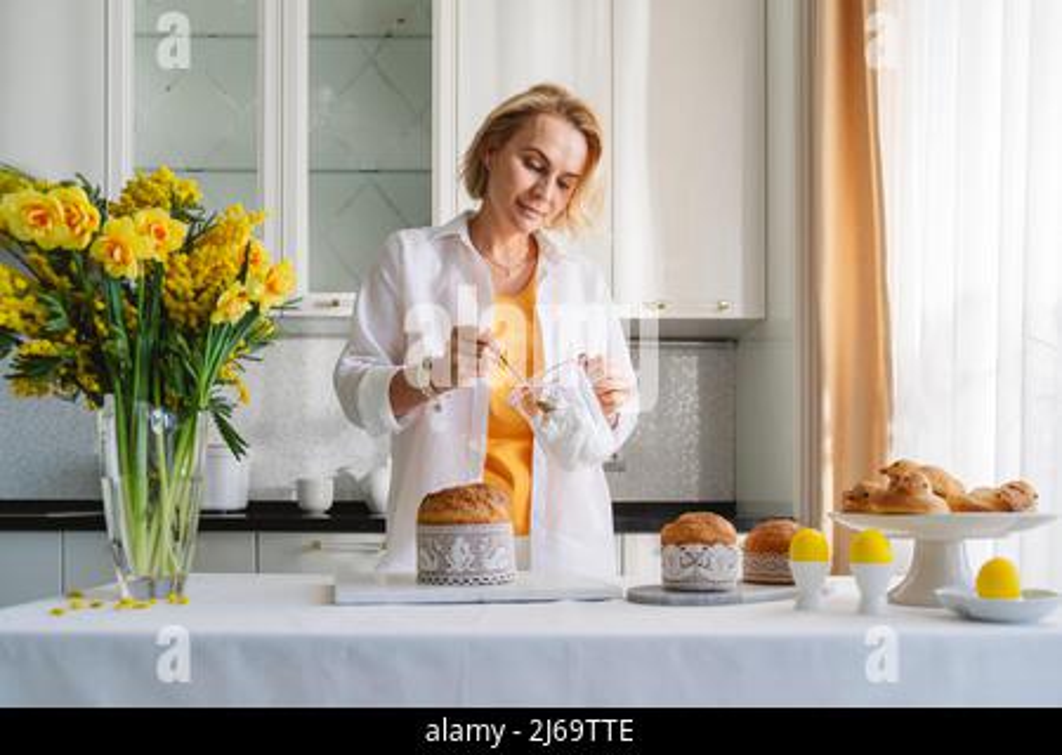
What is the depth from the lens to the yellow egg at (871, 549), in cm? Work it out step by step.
Edge pixels: (848, 547), (892, 547)
Physical size across the line of sight ≈ 5.1 cm
Size in the image = 892 - 848 = 44 px
Focal length ≈ 1340 px
Depth = focal length × physical size / size in the image = 1340 × 5.1 / 44 = 155.3 cm
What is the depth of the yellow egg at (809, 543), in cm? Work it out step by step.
Edge pixels: (789, 547), (829, 547)
Physical size across the line of sight ≈ 4.8 cm
Size in the image = 829 - 789 = 40 px
Depth = focal length × physical size / size in the image = 1340 × 4.8 / 40 = 160.8 cm
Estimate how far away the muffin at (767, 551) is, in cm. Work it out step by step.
Edge pixels: (772, 518), (772, 585)
Physical size across the line of sight ≈ 8.6 cm
Size in the image = 585 - 518 = 67 px
Depth = focal length × physical size / size in the image = 1340 × 8.6 / 67 = 172.0 cm
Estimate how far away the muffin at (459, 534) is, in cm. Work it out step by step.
Edge pixels: (466, 484), (466, 586)
Physical size across the line of sight ≈ 12.4 cm
Size in the image = 586 - 484 = 102 px
Depth = focal length × physical size / size in the image = 1340 × 12.4 / 102 = 162.9 cm
